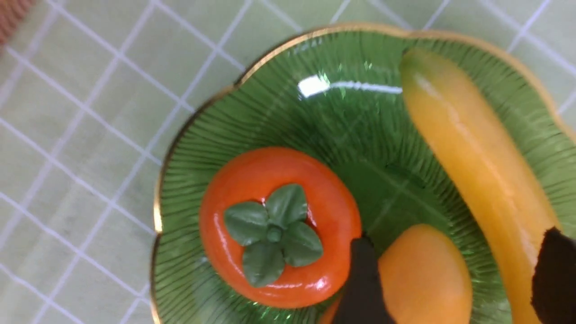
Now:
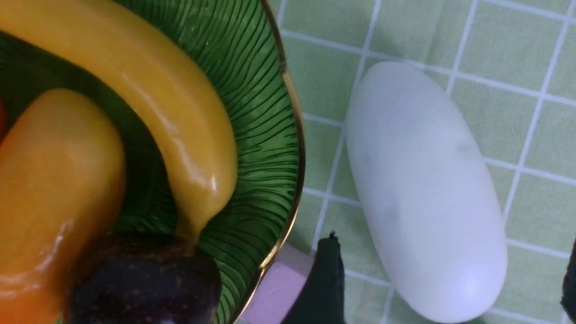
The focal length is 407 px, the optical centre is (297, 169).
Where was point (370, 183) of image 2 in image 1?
out of view
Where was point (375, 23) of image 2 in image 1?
out of view
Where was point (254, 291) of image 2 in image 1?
out of view
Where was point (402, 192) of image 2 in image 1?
out of view
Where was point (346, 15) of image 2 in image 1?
out of view
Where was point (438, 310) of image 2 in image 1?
out of view
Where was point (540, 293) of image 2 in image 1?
out of view
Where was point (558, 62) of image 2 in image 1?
out of view
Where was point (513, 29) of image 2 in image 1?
out of view
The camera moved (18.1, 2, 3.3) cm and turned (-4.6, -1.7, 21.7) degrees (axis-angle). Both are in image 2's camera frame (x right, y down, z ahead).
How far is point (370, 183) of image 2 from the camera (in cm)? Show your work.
In image 1: out of view, so can't triangulate
Depth by eye ≈ 19.2 cm
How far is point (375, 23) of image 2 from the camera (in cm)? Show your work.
In image 1: out of view, so can't triangulate
Depth by eye ≈ 22.5 cm
